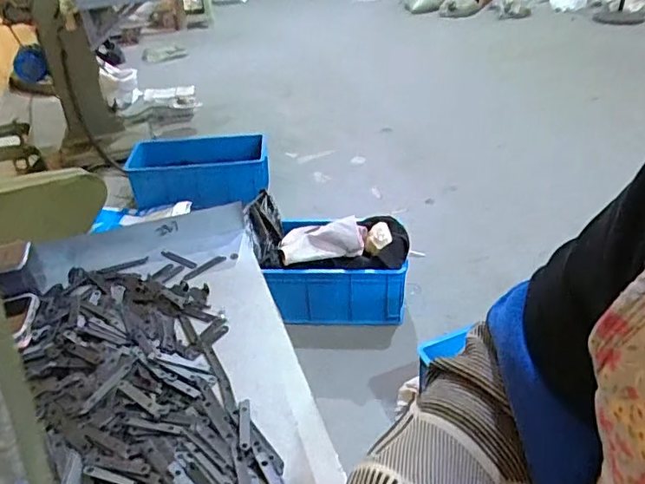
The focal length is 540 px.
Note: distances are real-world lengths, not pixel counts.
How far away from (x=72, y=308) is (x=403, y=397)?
1012mm

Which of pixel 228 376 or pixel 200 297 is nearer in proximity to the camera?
pixel 228 376

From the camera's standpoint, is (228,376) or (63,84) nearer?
(228,376)

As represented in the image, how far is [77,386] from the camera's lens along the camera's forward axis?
1.468ft

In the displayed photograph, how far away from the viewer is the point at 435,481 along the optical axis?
284 millimetres

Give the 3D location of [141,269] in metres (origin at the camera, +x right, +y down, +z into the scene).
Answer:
(-0.205, 0.031, 0.608)

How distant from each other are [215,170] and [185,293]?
184.9 centimetres

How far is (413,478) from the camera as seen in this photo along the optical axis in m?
0.284

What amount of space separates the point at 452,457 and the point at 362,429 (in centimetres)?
108.8

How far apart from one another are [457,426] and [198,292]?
0.333 metres

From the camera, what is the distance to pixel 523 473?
298mm

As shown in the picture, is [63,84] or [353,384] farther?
[63,84]

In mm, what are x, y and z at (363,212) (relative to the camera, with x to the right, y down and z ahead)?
(184, -130, 2400)

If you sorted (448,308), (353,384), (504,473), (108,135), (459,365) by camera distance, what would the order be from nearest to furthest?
(504,473) → (459,365) → (353,384) → (448,308) → (108,135)

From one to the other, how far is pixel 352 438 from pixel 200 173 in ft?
4.763

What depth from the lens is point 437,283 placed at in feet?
6.022

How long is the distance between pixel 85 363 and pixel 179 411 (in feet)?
0.348

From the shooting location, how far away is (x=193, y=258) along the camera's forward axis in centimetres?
61.8

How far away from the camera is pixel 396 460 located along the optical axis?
29.8 centimetres

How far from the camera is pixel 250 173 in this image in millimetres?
2360

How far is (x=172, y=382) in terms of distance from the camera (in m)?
0.454

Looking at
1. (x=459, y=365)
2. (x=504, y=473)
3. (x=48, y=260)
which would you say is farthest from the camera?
(x=48, y=260)

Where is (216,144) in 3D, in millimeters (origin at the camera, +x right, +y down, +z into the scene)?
(-481, -442, 2434)
